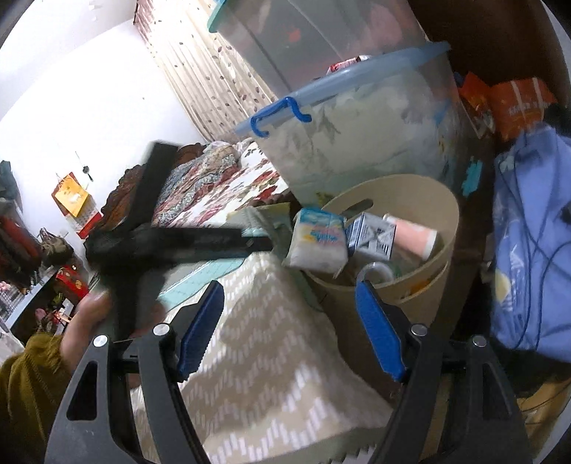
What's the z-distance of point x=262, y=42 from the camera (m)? Point x=262, y=42 appears at a camera distance of 0.350m.
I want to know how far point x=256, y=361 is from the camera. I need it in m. Seen from the camera, point x=256, y=361 lies at a depth of 0.182m.
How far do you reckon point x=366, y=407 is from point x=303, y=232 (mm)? A straight line from point x=366, y=407 to point x=303, y=232 would be 196mm long.
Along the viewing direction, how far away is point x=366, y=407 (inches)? Point x=366, y=407 has a depth from the camera of 4.9in.
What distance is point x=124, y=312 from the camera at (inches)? From where the picture was taken, point x=124, y=312 is about 5.3in away.
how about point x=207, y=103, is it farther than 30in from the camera yes
